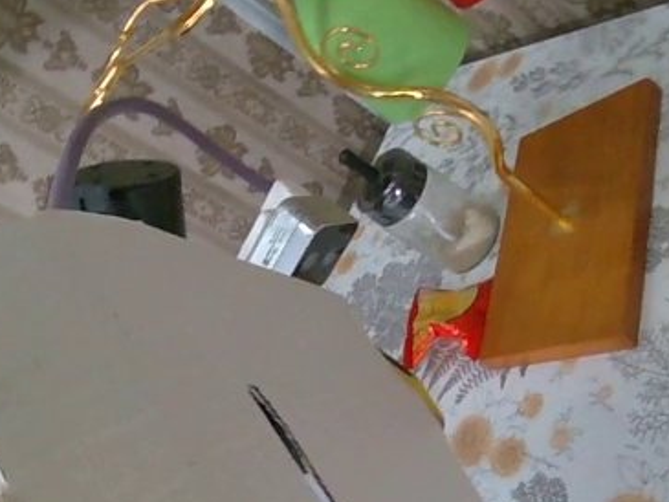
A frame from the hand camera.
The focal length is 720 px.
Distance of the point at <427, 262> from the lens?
Roughly 27.1 in from the viewpoint.

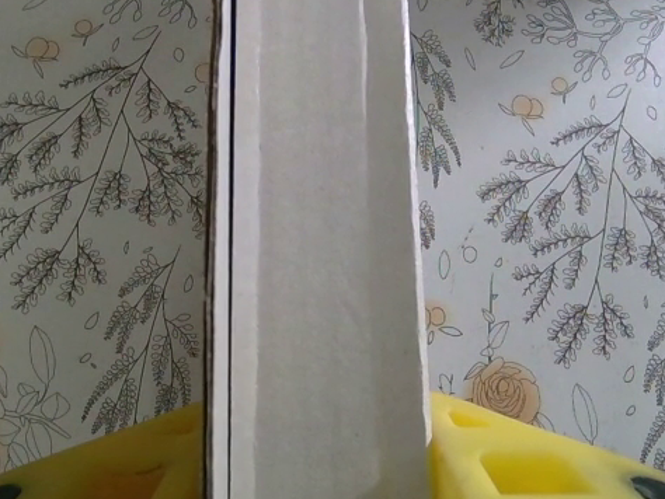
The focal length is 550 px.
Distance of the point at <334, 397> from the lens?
Roughly 2.7 in from the viewpoint.

